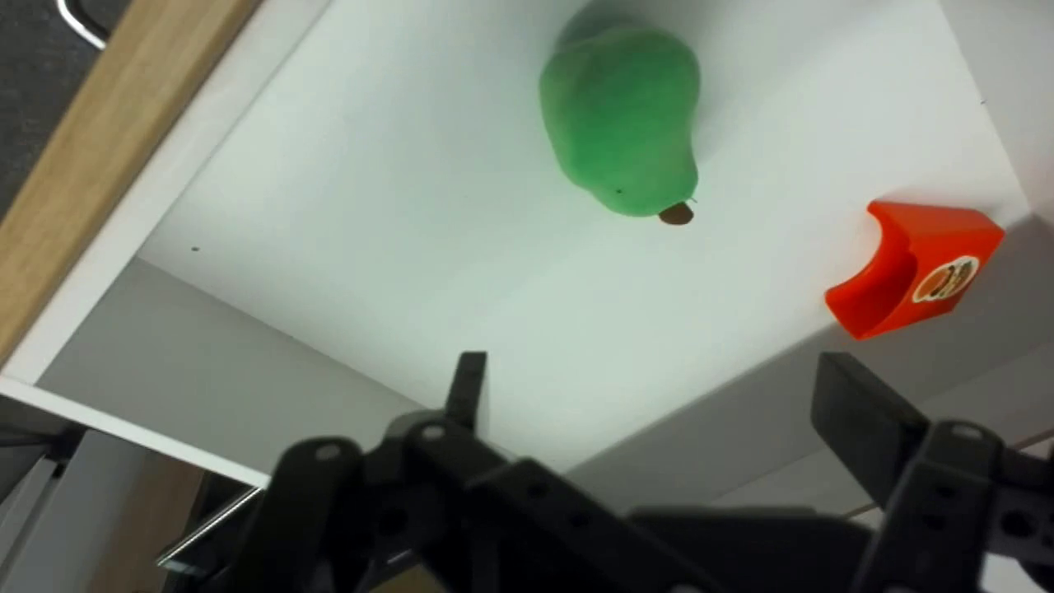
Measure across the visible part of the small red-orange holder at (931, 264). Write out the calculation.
True size ≈ 7.6 cm
Edges: (880, 335), (943, 206)
Apparent size = √((943 − 880)² + (335 − 206)²) = 144 px
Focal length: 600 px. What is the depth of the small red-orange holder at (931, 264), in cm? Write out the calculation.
Distance = focal length × true size / apparent size = 600 × 7.6 / 144 = 31.7 cm
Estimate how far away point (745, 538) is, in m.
0.091
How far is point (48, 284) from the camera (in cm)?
21.0
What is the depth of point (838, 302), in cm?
36.1
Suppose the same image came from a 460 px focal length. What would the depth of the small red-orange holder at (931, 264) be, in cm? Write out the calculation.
Distance = focal length × true size / apparent size = 460 × 7.6 / 144 = 24.3 cm
